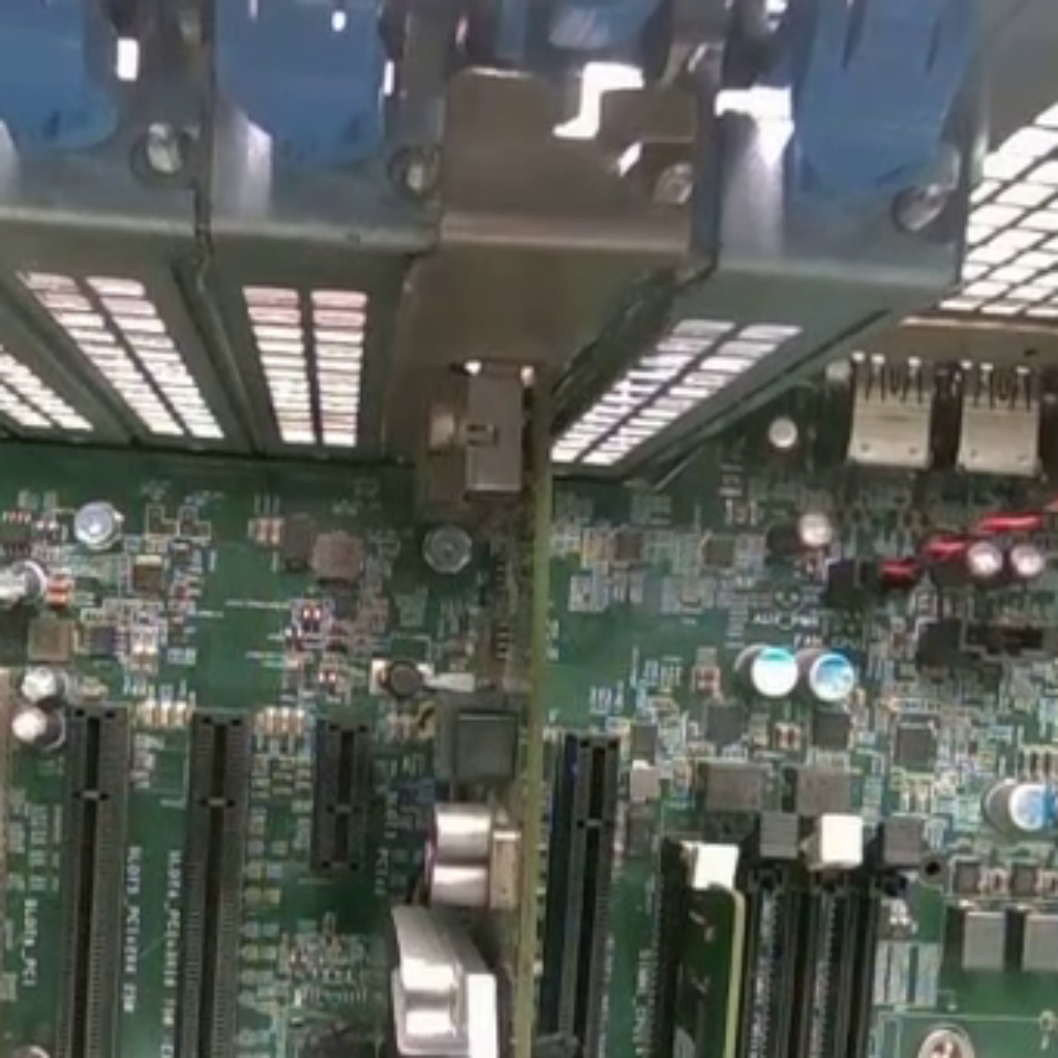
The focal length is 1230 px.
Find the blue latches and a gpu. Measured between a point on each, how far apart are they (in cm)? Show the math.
Blue latches: at (302, 51), depth ≈ 8.5 cm
Gpu: at (442, 1013), depth ≈ 14.3 cm
Difference in the image plane ≈ 8.3 cm
Depth difference = 14.3 - 8.5 = 5.8 cm
Distance = sqrt(difference in the image plane^2 + depth difference^2) = sqrt(8.3^2 + 5.8^2) = 10.1 cm
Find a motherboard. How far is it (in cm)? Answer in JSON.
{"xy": [184, 606], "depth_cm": 20.5}
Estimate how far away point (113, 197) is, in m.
0.096
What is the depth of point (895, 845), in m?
0.195
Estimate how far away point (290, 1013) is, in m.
0.208
